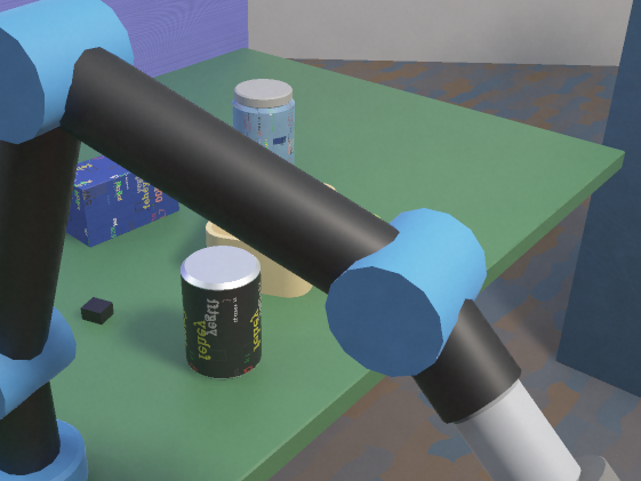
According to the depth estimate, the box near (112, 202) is 39.2 inches from the camera.
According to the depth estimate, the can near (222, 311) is 29.4 inches from the camera.
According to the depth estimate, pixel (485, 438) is 17.1 inches from the camera.
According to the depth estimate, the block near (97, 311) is 33.7 inches from the camera.
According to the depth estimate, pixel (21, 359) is 22.7 inches from the camera.
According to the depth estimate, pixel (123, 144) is 17.2 inches from the camera.
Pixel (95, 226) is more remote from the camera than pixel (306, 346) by 5.9 inches.
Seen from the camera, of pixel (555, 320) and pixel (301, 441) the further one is pixel (555, 320).
